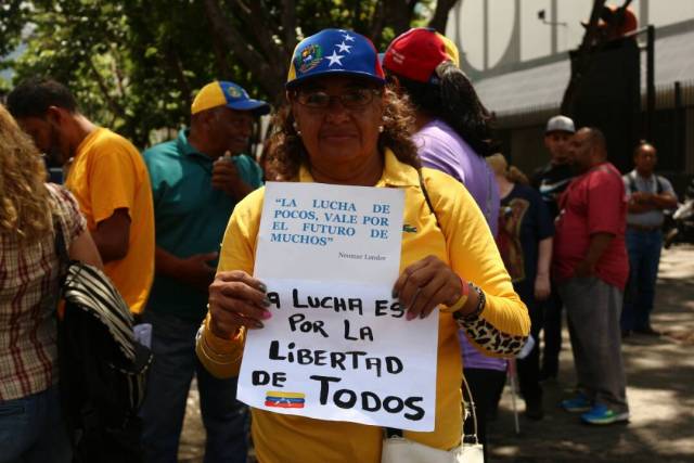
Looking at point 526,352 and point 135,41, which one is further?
point 135,41

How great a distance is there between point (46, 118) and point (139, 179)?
47 cm

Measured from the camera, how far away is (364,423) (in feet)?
6.89

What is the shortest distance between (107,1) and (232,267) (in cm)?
1178

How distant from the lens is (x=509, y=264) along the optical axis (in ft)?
19.4

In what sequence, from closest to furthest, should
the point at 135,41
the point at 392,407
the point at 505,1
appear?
the point at 392,407 < the point at 135,41 < the point at 505,1

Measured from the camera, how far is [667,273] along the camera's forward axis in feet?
46.9

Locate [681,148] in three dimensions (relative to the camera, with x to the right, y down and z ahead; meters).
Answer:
(7.00, -1.75, 19.50)

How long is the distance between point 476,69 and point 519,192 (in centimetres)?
2258

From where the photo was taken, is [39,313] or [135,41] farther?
[135,41]

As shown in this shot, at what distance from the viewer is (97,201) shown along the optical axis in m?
3.83

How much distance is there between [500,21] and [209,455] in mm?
23958

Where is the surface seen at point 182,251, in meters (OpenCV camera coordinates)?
(-0.77, 0.09, 4.36)

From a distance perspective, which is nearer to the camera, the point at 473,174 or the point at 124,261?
the point at 473,174

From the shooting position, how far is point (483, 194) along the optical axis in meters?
3.11

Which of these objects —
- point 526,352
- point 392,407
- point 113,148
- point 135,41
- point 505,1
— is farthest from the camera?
point 505,1

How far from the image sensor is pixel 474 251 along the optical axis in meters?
2.26

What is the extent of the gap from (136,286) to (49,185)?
1065 millimetres

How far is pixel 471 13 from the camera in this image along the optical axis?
28.3 m

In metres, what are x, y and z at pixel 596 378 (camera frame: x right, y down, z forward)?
(1.71, 1.01, 6.38)

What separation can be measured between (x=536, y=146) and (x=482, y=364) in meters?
23.4

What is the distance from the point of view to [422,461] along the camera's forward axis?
2.17 metres

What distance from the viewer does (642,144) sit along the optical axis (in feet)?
30.8
